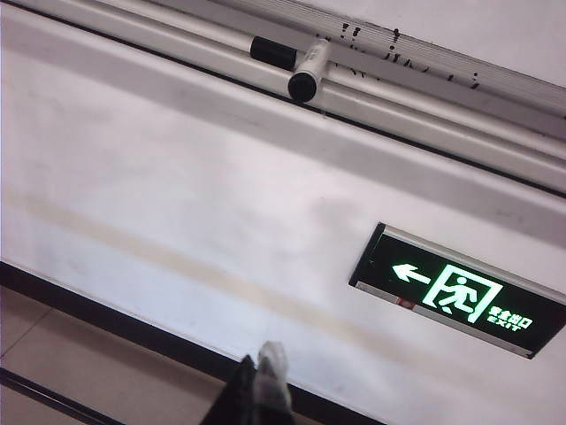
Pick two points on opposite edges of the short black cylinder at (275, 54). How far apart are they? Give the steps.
Physical size ≈ 3.4 cm
Edges: (250, 46), (296, 61)
Apparent size = sqrt((296 - 250)^2 + (61 - 46)^2) = 48 px
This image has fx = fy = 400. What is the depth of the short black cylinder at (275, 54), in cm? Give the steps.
Distance = focal length * physical size / apparent size = 400 * 3.4 / 48 = 28.3 cm
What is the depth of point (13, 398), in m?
0.958
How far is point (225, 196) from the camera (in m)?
0.624
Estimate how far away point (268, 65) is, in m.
0.288
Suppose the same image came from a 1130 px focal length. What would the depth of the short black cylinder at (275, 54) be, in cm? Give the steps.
Distance = focal length * physical size / apparent size = 1130 * 3.4 / 48 = 80.0 cm
